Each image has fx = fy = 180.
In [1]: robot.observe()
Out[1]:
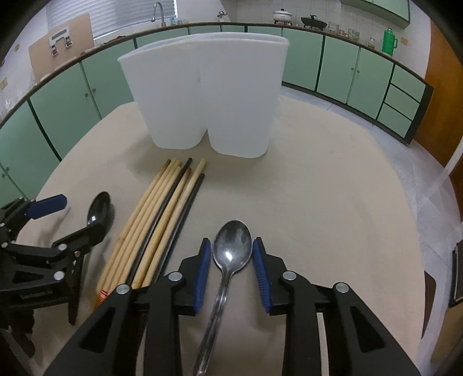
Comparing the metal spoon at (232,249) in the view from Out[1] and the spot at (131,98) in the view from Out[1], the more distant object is the spot at (131,98) in the view from Out[1].
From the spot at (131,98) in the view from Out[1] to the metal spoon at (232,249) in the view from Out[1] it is 142.8 centimeters.
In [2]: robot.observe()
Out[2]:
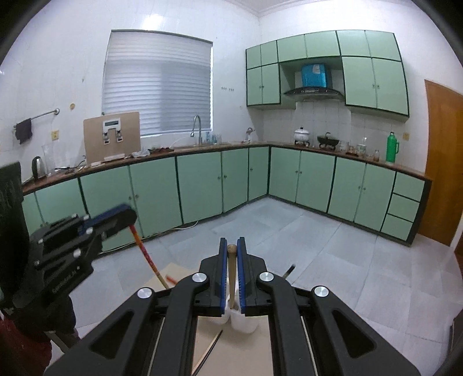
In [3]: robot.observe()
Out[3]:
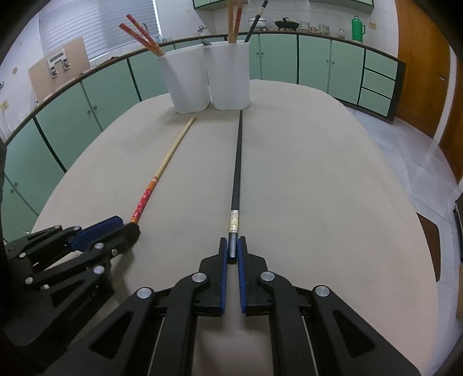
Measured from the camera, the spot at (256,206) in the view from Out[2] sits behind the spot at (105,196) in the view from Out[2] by 109.1 centimeters.
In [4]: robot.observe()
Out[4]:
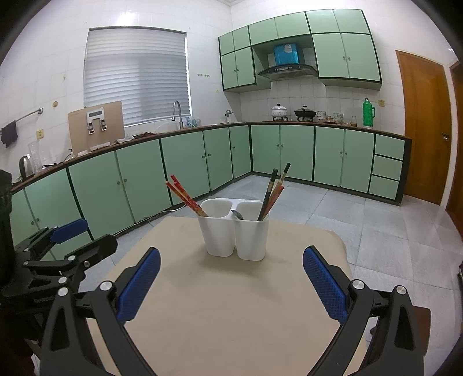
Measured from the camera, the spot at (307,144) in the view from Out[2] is 209.5 centimeters away.
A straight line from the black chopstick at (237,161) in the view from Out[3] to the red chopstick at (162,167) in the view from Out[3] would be 8.2 centimeters long.
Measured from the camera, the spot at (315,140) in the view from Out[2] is 223.5 centimeters away.
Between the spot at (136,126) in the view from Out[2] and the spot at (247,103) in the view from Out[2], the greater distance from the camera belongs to the spot at (247,103) in the view from Out[2].
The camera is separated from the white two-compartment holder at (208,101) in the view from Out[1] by 12.5 centimeters.
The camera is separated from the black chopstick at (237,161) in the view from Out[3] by 17.3 centimeters.
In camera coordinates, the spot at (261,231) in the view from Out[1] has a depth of 13.4 centimeters.
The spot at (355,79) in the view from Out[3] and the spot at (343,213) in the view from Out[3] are 192.7 centimeters apart.
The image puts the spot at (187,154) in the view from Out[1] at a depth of 19.0 centimeters.
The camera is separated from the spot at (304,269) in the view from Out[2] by 114.4 centimeters.
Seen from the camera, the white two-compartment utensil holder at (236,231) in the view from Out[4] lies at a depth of 34.4 centimeters.
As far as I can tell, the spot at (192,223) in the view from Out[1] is 14.1 centimeters from the camera.
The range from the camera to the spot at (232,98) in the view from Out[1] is 11.9 centimeters.
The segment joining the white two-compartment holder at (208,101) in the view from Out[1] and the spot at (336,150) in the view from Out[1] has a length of 16.1 centimeters.
